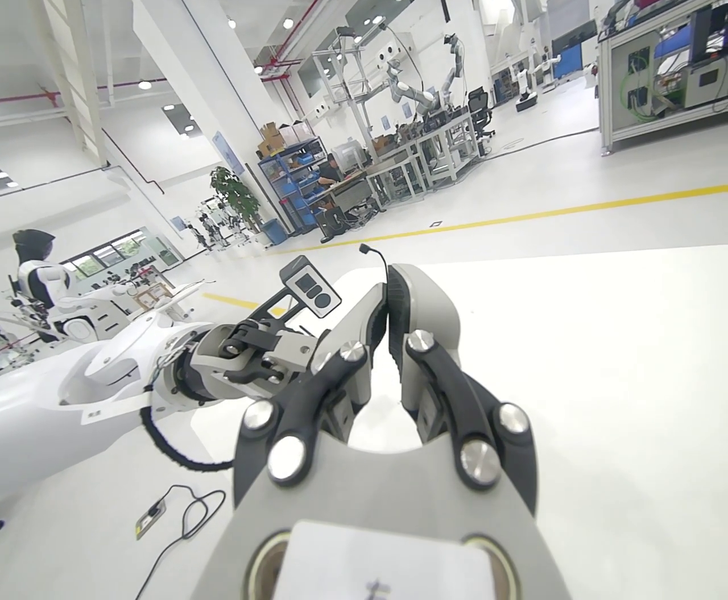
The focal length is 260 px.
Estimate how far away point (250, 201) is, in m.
4.78
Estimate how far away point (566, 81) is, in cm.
502.0
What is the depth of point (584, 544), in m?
0.20
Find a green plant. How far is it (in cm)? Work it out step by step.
Location: (228, 188)
Edges: (211, 173), (257, 212)
Apparent size = sqrt((257 - 211)^2 + (212 - 173)^2) = 60 px
Physical size: about 106.9 cm
Distance = focal length * physical size / apparent size = 260 * 106.9 / 60 = 463.2 cm
